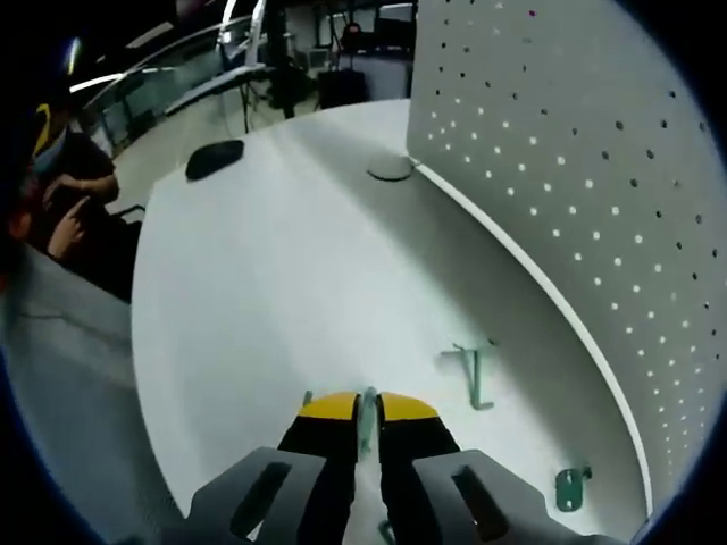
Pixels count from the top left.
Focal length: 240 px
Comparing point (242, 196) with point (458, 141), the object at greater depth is point (242, 196).
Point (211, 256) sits 0.19 meters from the camera.
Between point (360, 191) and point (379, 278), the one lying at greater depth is point (360, 191).
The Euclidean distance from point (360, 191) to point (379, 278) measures 0.11 meters.
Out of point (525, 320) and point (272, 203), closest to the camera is point (525, 320).
